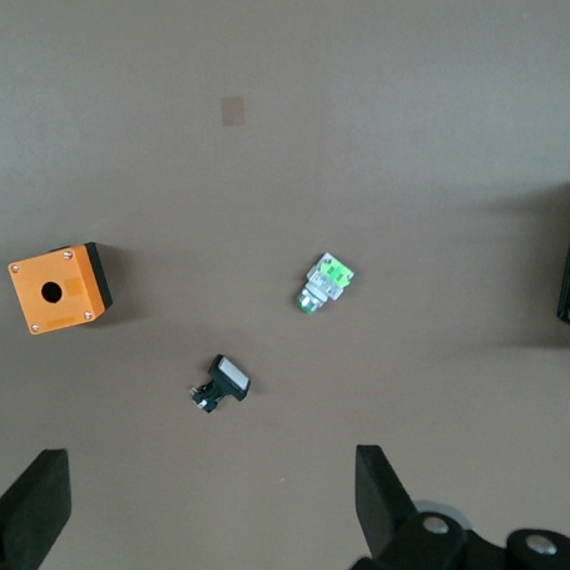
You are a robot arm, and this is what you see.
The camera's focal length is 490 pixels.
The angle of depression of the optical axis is 78°.
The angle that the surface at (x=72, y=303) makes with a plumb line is 89°.
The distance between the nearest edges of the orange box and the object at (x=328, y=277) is 203 mm.
